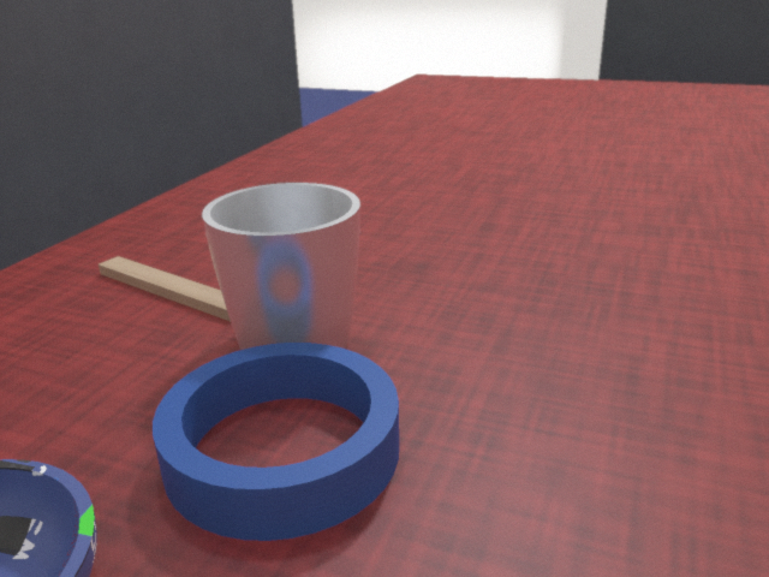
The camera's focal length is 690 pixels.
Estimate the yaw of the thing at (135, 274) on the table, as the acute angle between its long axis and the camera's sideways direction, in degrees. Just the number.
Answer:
35
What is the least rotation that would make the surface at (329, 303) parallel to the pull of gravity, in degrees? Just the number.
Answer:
7
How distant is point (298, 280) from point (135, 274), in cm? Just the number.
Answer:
17
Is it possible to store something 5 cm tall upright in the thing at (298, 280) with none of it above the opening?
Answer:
Yes.
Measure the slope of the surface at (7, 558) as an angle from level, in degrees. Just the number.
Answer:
0
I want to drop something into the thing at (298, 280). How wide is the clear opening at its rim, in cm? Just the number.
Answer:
7
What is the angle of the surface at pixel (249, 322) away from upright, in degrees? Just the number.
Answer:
8
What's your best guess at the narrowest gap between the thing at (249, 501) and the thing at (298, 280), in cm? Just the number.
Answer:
1
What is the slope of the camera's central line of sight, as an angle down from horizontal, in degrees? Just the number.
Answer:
26
